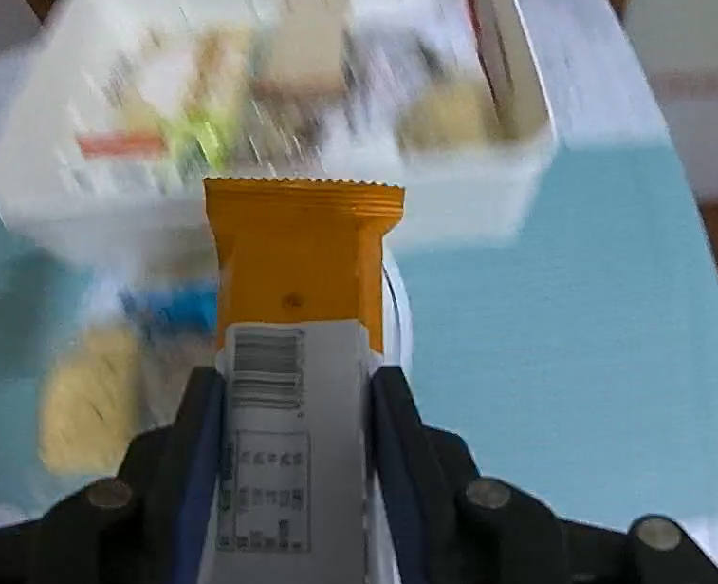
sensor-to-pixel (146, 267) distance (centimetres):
33.8
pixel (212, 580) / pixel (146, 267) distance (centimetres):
27.7
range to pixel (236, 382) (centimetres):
11.7
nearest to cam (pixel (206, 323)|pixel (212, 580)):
pixel (212, 580)
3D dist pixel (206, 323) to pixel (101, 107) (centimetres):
21.6
